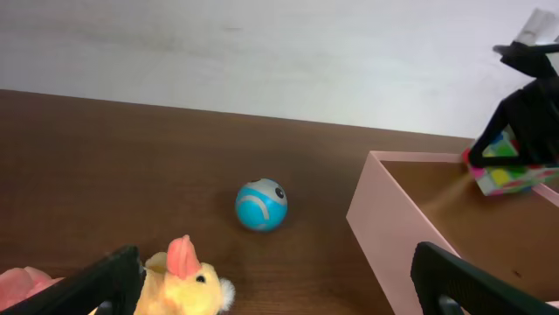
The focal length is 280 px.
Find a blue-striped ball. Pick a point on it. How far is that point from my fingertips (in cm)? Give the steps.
Where the fingertips would meet: pixel (278, 258), depth ~ 9.5 cm
Blue-striped ball: pixel (260, 204), depth ~ 29.7 cm
Ahead = object depth - fingertip depth = 29.7 - 9.5 = 20.2 cm
Right of the fingertips ~ -2.0 cm
Down from the fingertips ~ 1.4 cm
Straight-line distance = sqrt(ahead**2 + right**2 + down**2) = sqrt(20.2**2 + (-2.0)**2 + 1.4**2) = 20.3 cm
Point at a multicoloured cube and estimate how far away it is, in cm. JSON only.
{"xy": [503, 179], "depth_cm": 28.6}
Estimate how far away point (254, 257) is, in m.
0.29
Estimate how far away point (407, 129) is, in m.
0.67
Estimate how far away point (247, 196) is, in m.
0.30
